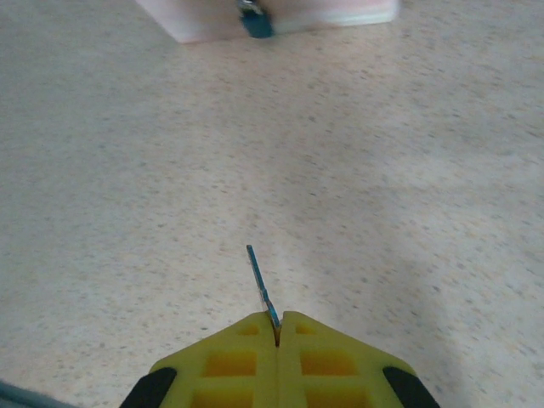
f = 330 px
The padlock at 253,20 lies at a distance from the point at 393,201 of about 20 centimeters.
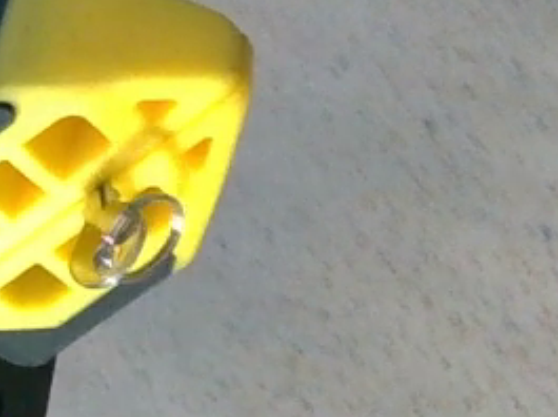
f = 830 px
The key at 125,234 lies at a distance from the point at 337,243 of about 24 centimeters.
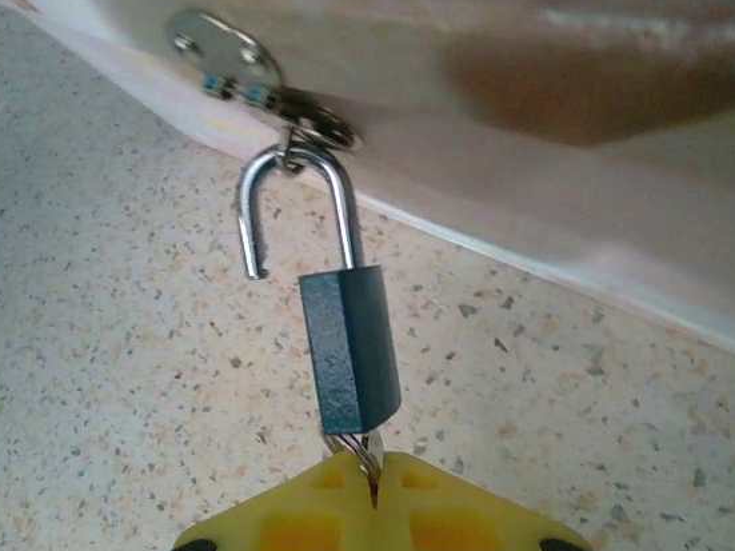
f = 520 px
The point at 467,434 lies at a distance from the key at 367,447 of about 4 centimeters.
